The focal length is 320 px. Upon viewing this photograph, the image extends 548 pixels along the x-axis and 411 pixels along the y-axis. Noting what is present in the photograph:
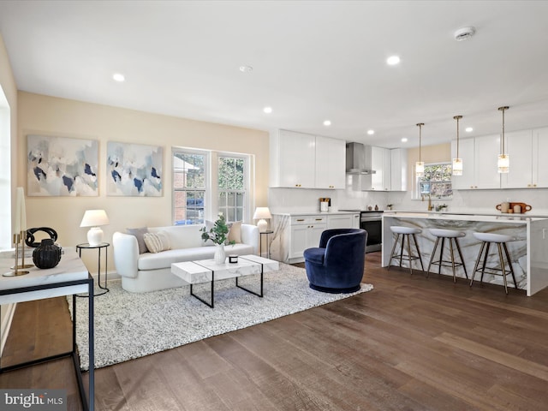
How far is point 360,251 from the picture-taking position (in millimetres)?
4094

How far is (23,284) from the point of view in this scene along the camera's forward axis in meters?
1.57

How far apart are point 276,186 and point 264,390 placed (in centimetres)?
457

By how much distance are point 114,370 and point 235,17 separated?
2.68 meters

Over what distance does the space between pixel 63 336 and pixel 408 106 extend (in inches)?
193

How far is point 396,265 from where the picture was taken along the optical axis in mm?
5723

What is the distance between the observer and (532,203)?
6.43 metres

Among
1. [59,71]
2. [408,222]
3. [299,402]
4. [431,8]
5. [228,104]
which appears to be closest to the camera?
[299,402]

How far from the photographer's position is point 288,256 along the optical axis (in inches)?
235

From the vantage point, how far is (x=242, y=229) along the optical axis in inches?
209

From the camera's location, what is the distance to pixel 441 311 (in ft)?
11.3

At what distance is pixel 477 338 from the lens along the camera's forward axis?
2771 millimetres

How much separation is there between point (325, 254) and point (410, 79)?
224cm

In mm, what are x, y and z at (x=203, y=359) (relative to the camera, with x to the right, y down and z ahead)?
(-525, 1141, 2404)

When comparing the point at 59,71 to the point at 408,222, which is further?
the point at 408,222

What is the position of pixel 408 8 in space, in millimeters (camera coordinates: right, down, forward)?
(956, -1393, 2295)

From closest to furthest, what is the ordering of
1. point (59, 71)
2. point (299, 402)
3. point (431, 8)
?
point (299, 402), point (431, 8), point (59, 71)

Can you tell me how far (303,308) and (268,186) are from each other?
3.33 meters

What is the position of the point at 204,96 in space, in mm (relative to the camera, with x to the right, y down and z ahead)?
(-906, -1417, 4203)

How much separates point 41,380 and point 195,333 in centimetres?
110

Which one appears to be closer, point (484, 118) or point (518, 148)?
point (484, 118)

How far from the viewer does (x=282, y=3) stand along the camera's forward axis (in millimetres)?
2248
